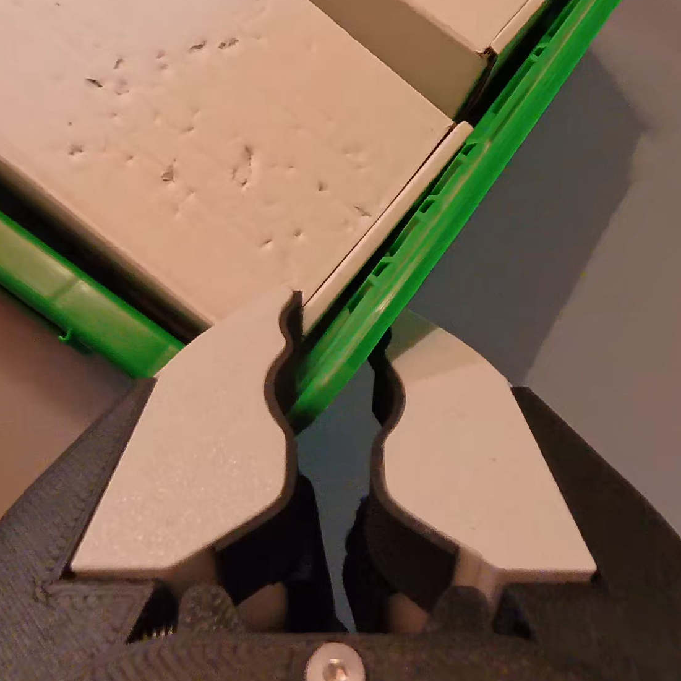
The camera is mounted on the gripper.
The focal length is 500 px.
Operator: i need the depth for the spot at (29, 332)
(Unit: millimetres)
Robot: Close to 181 millimetres.
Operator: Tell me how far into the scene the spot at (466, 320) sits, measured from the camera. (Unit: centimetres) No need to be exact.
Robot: Looks like 21 centimetres.
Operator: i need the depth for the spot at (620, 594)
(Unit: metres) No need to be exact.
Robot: Its depth is about 0.06 metres.
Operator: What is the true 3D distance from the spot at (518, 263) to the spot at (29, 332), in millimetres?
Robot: About 201 millimetres, straight-line.
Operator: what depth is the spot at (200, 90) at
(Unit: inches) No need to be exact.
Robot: The spot at (200, 90) sits about 6 inches away.
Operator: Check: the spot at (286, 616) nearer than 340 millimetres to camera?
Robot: Yes
